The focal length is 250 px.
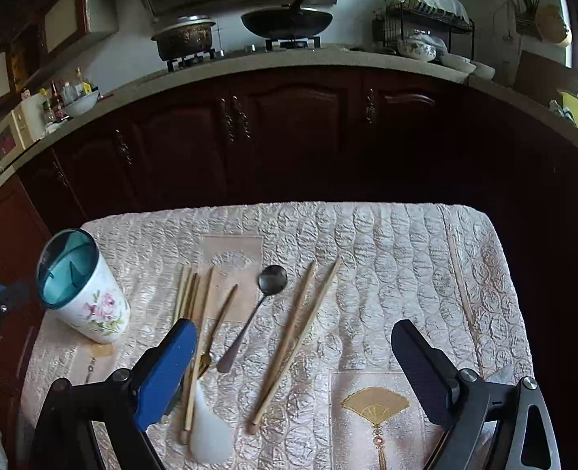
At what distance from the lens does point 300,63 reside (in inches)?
22.93

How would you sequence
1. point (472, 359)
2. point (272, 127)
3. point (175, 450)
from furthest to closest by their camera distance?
1. point (272, 127)
2. point (472, 359)
3. point (175, 450)

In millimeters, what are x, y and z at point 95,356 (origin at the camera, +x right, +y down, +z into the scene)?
(-288, 172, 253)

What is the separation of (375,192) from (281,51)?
1.982 feet

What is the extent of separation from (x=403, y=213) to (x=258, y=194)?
625mm

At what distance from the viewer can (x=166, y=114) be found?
66.3 centimetres

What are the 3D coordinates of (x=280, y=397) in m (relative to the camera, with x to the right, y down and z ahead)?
(-0.009, 0.170, 0.222)

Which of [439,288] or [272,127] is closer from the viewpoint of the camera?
[439,288]

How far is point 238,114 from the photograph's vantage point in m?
0.695

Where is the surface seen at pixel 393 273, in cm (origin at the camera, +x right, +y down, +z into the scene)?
(14.4, 5.1, 32.0)

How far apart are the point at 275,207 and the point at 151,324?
0.825ft

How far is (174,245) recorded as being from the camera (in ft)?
1.249

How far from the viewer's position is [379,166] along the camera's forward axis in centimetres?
83.0

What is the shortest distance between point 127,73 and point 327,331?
1519mm

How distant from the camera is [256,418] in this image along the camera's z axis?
7.96 inches

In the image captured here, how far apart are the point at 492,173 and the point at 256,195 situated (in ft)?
2.699

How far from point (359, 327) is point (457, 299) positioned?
14.6 cm

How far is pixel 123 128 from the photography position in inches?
26.08

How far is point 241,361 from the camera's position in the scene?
0.847ft

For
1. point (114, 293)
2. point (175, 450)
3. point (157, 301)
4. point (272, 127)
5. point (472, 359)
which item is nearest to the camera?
point (175, 450)

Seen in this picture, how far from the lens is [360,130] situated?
0.741 meters

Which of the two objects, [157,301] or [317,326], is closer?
[317,326]
